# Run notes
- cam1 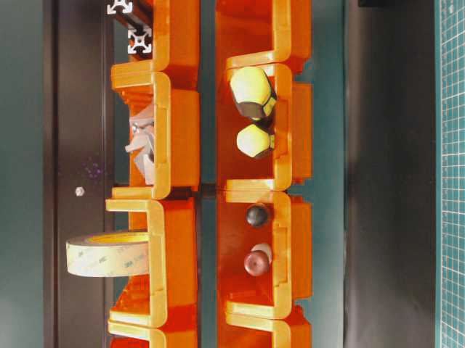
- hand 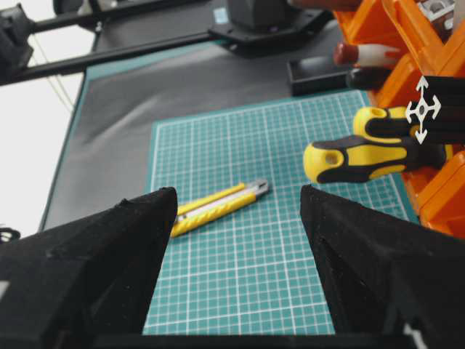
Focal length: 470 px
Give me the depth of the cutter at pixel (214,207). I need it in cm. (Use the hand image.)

50.8

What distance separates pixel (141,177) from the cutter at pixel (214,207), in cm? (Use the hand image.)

11.7

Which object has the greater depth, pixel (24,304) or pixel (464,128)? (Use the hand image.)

pixel (464,128)

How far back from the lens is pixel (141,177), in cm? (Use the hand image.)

57.3

